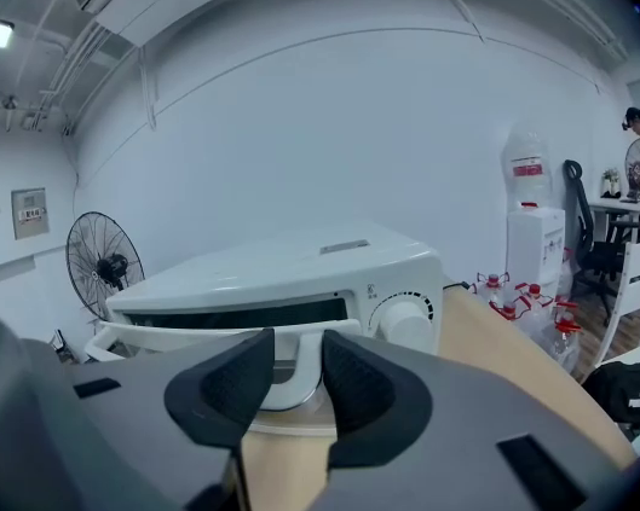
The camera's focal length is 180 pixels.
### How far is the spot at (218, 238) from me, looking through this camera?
108.3 centimetres

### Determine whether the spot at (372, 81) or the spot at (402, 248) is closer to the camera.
the spot at (402, 248)

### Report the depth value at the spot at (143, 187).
101.3 centimetres

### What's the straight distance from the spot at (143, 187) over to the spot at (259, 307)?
170.7 centimetres

